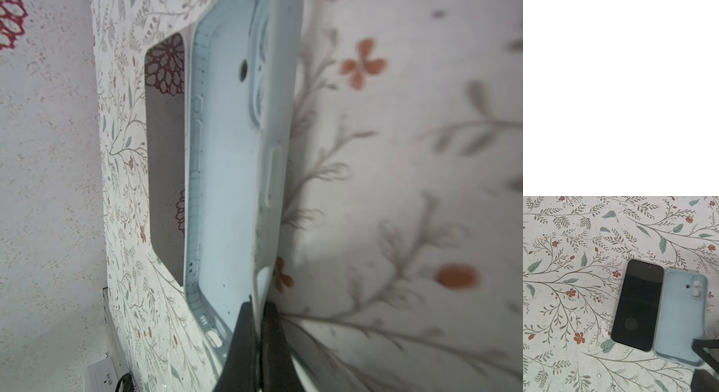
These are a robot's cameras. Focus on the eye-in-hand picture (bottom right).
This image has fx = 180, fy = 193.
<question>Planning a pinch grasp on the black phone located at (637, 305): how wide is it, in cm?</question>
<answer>6.9 centimeters</answer>
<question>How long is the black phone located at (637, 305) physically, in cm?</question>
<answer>14.5 centimeters</answer>
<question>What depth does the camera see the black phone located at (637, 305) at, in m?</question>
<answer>0.319 meters</answer>
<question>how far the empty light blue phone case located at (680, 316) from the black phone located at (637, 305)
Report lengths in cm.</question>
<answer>7.4 centimeters</answer>
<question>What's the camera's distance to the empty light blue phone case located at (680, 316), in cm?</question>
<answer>31.2 centimeters</answer>
